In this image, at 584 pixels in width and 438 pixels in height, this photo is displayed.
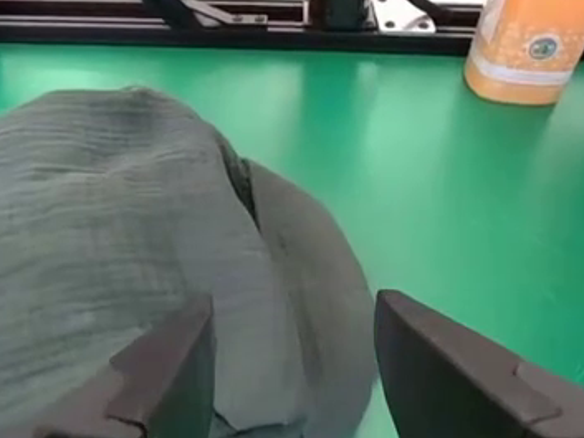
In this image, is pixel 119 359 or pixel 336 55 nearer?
pixel 119 359

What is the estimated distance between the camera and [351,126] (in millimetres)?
425

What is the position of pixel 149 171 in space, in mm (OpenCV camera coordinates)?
(-69, -23, 255)

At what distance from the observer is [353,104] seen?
1.468 feet

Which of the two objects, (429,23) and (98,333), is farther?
(429,23)

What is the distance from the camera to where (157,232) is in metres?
0.24

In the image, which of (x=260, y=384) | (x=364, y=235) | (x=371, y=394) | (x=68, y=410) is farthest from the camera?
(x=364, y=235)

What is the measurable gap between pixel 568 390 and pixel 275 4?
20.53 inches

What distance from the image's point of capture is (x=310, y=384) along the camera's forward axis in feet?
0.76

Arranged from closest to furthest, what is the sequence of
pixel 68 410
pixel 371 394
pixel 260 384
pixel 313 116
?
pixel 68 410 → pixel 260 384 → pixel 371 394 → pixel 313 116

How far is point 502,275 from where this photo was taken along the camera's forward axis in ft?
1.07

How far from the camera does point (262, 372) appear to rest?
7.88 inches

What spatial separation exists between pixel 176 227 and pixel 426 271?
15.9cm

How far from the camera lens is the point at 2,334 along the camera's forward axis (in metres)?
0.21

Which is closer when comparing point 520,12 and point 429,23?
point 520,12

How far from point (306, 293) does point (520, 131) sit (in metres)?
0.26

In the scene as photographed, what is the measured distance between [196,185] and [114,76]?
0.862ft

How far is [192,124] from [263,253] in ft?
0.32

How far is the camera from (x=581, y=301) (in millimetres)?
317

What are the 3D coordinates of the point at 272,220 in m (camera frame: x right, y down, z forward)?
(-0.012, 0.001, 0.301)

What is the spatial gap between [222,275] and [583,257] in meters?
0.23

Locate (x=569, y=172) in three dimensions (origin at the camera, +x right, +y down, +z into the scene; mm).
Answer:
(194, -32, 398)

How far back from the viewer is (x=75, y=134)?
0.27m
